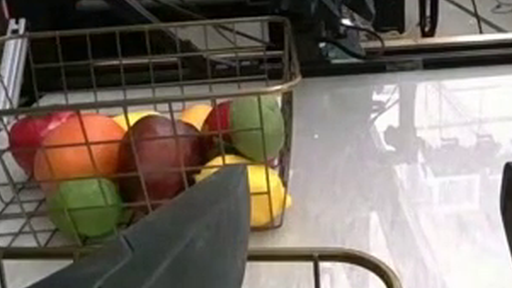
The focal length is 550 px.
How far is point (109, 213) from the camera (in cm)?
40.3
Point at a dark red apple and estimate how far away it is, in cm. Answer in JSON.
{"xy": [160, 144], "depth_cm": 42.3}
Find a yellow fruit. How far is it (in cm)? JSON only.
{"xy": [271, 200], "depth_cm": 41.0}
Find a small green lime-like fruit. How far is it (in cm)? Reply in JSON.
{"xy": [85, 203], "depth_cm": 39.8}
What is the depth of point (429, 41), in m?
0.855
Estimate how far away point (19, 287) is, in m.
0.369
